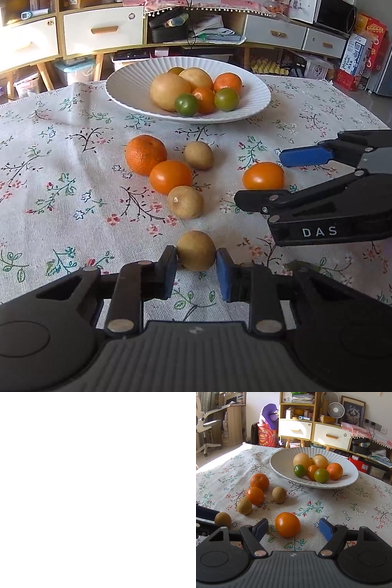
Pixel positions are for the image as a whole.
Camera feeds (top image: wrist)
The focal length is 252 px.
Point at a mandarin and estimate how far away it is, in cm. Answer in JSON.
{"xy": [146, 155], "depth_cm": 20.6}
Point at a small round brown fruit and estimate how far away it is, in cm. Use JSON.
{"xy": [196, 250], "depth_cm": 14.6}
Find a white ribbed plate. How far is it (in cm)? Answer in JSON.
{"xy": [122, 93], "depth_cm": 27.9}
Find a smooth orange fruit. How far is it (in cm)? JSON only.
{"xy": [170, 176], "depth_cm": 19.8}
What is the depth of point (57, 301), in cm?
6.5
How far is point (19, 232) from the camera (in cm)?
16.0
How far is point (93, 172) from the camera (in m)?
0.214
